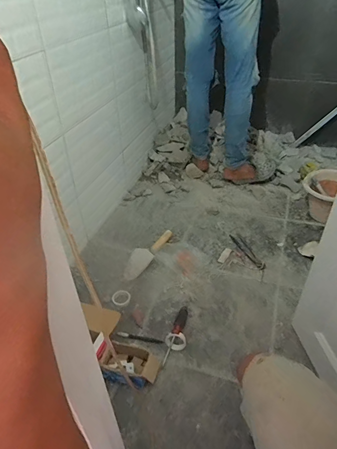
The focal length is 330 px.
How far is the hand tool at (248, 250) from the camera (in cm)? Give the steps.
Edge pixels: (231, 234), (261, 270)
True size across the view ≈ 18.4 cm
Apparent size = √((261 − 231)² + (270 − 234)²) = 47 px
Depth = focal length × true size ÷ apparent size = 330 × 18.4 ÷ 47 = 129.2 cm
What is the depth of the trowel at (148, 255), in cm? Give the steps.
Edge pixels: (167, 230), (126, 280)
True size across the view ≈ 25.2 cm
Apparent size = √((167 − 126)² + (280 − 230)²) = 65 px
Depth = focal length × true size ÷ apparent size = 330 × 25.2 ÷ 65 = 127.9 cm
